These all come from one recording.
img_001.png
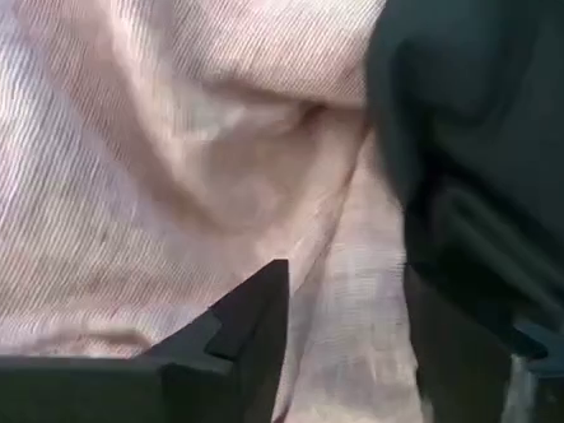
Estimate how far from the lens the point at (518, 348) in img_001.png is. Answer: The camera depth at the point at (518, 348) in img_001.png is 6.0 cm.
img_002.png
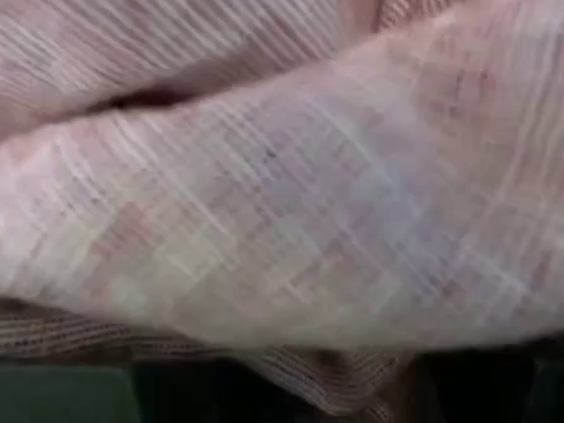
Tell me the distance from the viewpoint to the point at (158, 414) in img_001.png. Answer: The point at (158, 414) in img_001.png has a depth from the camera of 3.7 cm.
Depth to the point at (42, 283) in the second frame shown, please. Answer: The depth of the point at (42, 283) in the second frame shown is 5.7 cm.
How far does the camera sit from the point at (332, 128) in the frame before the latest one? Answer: The distance between the lens and the point at (332, 128) in the frame before the latest one is 12.0 cm.
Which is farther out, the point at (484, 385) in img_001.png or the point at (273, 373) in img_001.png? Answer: Of the point at (484, 385) in img_001.png and the point at (273, 373) in img_001.png, the one with the larger depth is the point at (273, 373) in img_001.png.
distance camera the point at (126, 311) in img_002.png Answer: Along the camera's viewing axis, the point at (126, 311) in img_002.png is 5.9 cm out.
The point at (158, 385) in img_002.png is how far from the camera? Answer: The camera depth at the point at (158, 385) in img_002.png is 4.2 cm.
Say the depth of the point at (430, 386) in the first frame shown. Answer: Measured from the camera, the point at (430, 386) in the first frame shown is 8.6 cm away.
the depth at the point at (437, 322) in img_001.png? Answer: Along the camera's viewing axis, the point at (437, 322) in img_001.png is 8.1 cm out.
